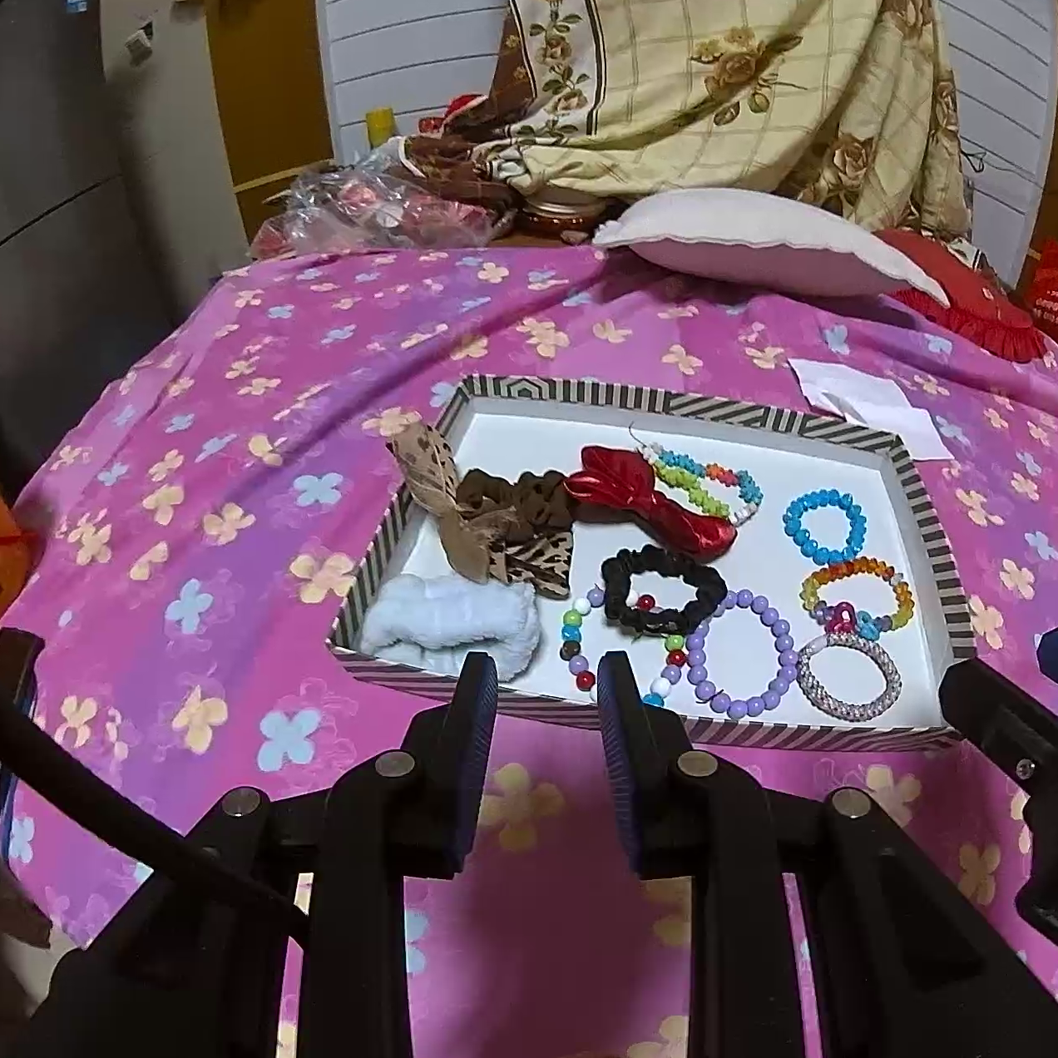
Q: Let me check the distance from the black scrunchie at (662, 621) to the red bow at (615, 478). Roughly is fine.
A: approx 4 inches
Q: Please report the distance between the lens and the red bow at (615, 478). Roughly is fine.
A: It's 12 inches away.
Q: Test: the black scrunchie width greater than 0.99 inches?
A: Yes
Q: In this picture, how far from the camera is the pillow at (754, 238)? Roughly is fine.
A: Somewhere near 17 inches.
